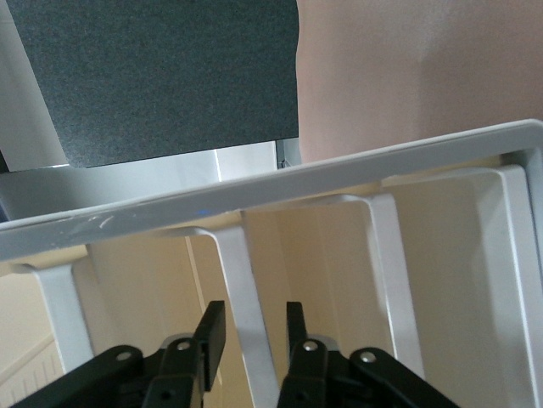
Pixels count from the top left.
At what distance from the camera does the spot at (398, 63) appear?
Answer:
27.1 centimetres.
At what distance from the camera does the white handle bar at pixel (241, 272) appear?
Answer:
13.2 centimetres.
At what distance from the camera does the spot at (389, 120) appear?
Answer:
29.8 centimetres.
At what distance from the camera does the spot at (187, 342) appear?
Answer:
11.9 centimetres.
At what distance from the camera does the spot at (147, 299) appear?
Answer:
17.4 centimetres.
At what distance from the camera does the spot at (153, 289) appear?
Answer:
18.3 centimetres.
